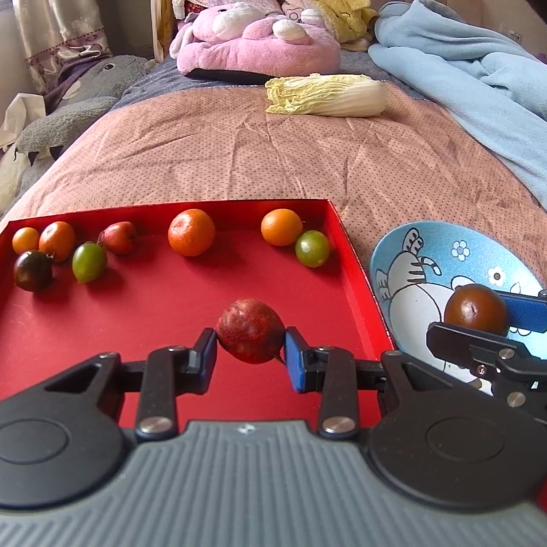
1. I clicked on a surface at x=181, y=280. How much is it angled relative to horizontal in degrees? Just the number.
3
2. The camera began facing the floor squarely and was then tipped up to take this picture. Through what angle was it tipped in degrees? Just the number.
36
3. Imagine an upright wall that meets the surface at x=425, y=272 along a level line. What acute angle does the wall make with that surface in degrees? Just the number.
88
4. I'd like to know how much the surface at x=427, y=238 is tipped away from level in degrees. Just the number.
40
